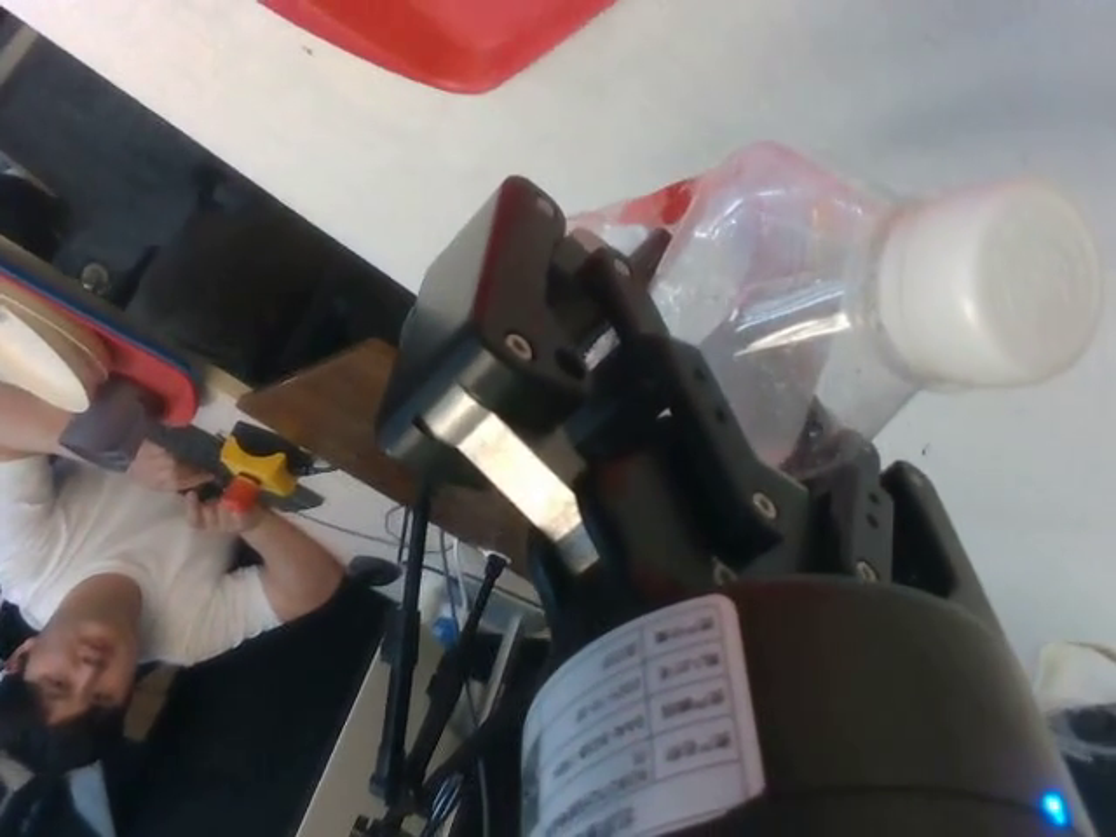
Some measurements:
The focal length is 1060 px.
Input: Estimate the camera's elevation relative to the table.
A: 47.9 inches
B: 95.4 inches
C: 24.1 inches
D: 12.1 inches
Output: D: 12.1 inches
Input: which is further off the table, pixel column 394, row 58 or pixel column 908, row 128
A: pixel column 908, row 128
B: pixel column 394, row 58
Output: B: pixel column 394, row 58
